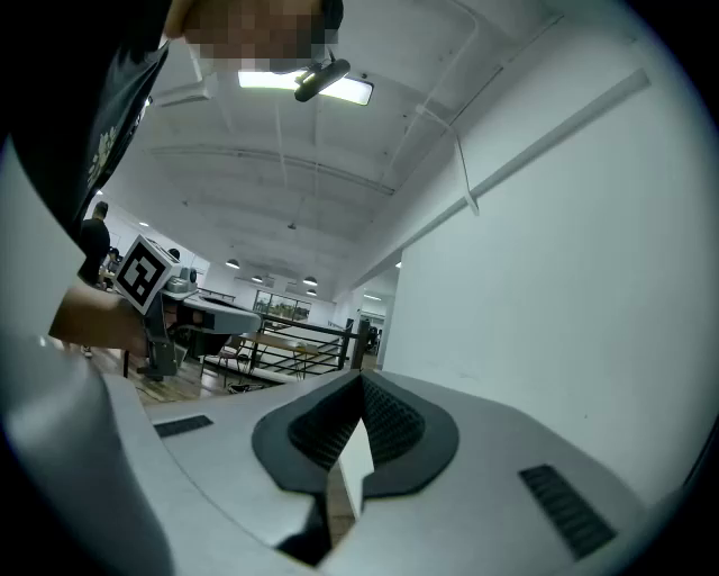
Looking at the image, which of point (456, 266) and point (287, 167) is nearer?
point (456, 266)

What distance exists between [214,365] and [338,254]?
4780mm

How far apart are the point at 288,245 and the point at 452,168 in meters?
5.556

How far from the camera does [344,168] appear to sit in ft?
7.823

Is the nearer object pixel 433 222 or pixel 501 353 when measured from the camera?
pixel 501 353

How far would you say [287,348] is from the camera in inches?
79.42

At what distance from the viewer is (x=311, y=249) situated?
5.835 m

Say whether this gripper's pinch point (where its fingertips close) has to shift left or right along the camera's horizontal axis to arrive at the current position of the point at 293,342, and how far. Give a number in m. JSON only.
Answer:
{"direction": "left", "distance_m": 0.999}

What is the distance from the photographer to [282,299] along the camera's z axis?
565.9 cm

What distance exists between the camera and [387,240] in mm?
2472

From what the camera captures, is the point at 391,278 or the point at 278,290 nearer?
the point at 391,278

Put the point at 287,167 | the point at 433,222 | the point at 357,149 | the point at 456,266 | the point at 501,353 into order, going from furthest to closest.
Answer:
the point at 287,167 → the point at 357,149 → the point at 433,222 → the point at 456,266 → the point at 501,353

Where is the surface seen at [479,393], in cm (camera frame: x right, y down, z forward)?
(55.6, 50.0, 62.2)

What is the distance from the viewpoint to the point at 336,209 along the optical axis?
12.226ft

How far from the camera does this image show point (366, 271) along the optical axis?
3.211 meters

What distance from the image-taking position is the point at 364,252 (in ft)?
12.344

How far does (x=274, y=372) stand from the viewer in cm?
249.8

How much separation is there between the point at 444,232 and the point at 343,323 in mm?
4417

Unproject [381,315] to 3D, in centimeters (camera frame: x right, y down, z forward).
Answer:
(68.1, 94.5, 547.1)

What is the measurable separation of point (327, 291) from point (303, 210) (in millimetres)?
3010

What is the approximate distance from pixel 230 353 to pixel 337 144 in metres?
3.367

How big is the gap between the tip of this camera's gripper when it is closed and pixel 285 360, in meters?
3.369

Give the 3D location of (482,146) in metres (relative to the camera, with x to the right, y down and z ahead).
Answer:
(0.855, -0.981, 0.829)

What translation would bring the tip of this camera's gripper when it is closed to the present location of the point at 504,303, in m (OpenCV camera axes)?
(0.679, 0.024, 0.541)

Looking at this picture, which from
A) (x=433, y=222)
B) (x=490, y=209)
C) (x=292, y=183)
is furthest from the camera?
(x=292, y=183)

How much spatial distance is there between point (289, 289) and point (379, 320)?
333.3cm

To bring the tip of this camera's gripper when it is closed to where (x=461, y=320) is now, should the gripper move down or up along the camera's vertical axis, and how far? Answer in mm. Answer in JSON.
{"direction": "down", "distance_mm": 141}
